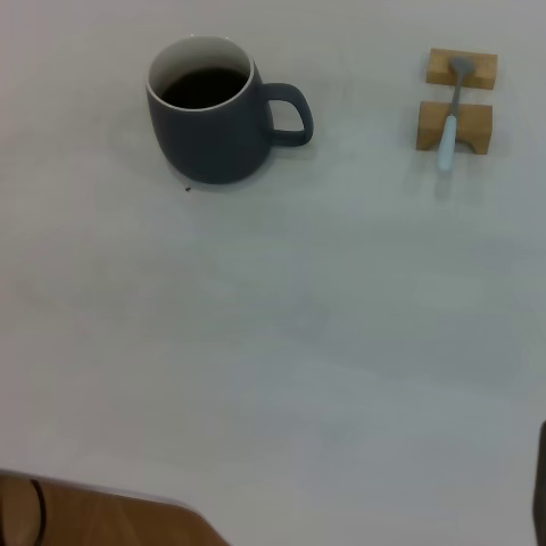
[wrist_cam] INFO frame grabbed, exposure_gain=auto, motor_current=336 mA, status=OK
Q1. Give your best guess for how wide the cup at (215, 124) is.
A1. 9 centimetres

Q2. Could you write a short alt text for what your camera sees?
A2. A dark mug of black liquid sits on a pale tabletop, with a small blue-handled utensil resting on wooden blocks nearby.

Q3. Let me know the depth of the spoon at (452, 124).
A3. 55 centimetres

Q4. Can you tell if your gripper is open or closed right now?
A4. I can't tell for certain, because only a dark sliver at the right edge and a brown shape in the lower left corner are visible, and neither clearly shows my gripper's state.

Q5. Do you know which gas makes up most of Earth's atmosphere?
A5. Nitrogen makes up most of Earth's atmosphere, at about 78 percent.

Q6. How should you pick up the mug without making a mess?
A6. I should grip it securely, keep it upright and move it slowly, because there is dark liquid inside.

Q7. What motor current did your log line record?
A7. The log line recorded a motor current of 336 mA.

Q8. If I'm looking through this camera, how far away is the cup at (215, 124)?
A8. 51 centimetres

